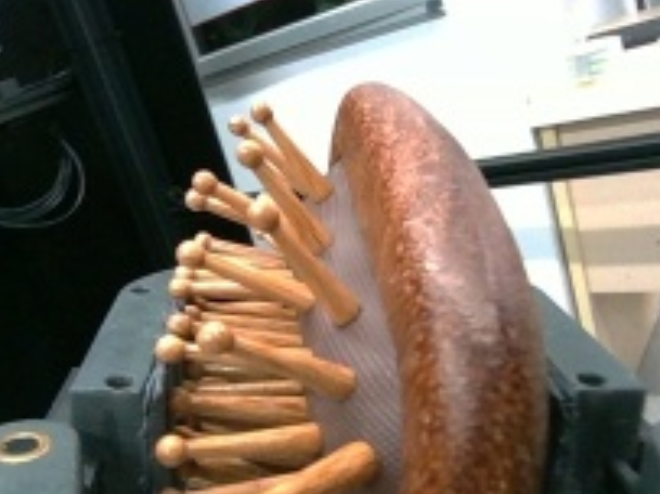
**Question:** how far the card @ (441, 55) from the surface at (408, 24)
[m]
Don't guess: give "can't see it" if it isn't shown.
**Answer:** can't see it

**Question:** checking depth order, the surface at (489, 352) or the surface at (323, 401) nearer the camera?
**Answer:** That's the surface at (489, 352).

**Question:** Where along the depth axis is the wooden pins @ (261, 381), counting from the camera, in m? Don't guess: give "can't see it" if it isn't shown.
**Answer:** The wooden pins @ (261, 381) sits about 0.092m away.

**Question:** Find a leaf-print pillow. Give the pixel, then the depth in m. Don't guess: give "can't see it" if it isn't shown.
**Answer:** can't see it

